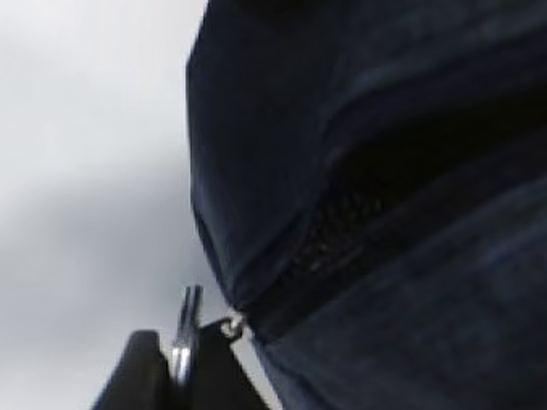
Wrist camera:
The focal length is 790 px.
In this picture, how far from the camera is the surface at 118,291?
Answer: Around 0.266 m.
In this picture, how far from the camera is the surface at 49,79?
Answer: Around 0.298 m.
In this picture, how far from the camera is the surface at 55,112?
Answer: Around 0.293 m.
